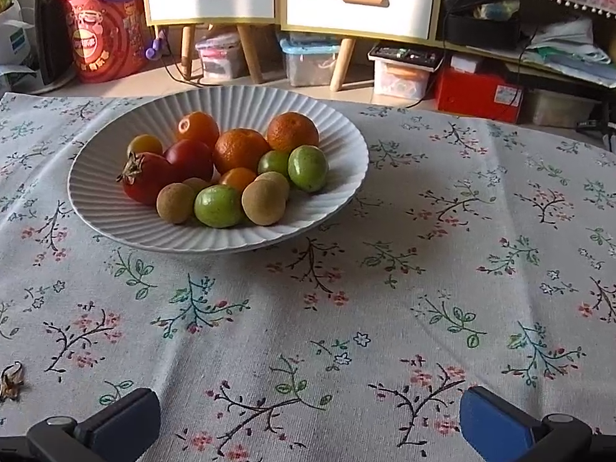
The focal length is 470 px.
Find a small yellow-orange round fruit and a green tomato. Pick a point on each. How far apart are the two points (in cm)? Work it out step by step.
Small yellow-orange round fruit: pixel (290, 130), depth: about 30.7 cm
Green tomato: pixel (308, 164), depth: about 28.2 cm
Difference in the image plane: about 3.3 cm
Depth difference = 30.7 - 28.2 = 2.5 cm
Distance = sqrt(difference in the image plane^2 + depth difference^2) = sqrt(3.3^2 + 2.5^2) = 4.1 cm
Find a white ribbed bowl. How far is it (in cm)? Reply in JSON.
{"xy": [100, 201], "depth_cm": 27.7}
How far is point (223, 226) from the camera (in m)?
0.274
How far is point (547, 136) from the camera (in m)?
0.400
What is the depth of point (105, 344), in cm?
24.3
